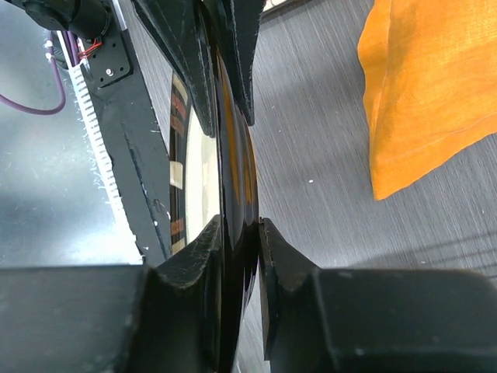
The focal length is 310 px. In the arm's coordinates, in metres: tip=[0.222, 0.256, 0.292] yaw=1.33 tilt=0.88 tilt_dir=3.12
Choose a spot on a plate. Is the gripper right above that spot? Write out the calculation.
Plate: at (225, 155)
Spot straight below the gripper: (297, 195)
Error right in the picture ≈ 0.002 m
Error up in the picture ≈ 0.030 m
Picture right, in the arm's axes = (cos(yaw), sin(yaw)) = (cos(1.33), sin(1.33)) = (0.238, 0.971)
Picture up, in the arm's axes = (-sin(yaw), cos(yaw)) = (-0.971, 0.238)
Move = error right × picture right + error up × picture up = 0.002 × (0.238, 0.971) + 0.030 × (-0.971, 0.238) = (-0.029, 0.009) m
New position = tip + move = (0.222, 0.256) + (-0.029, 0.009) = (0.193, 0.265) m
Distance to move = √((-0.029)² + 0.009²) = 0.030 m
Lined up (within 0.02 m)? 0.030 ≥ 0.02, so no
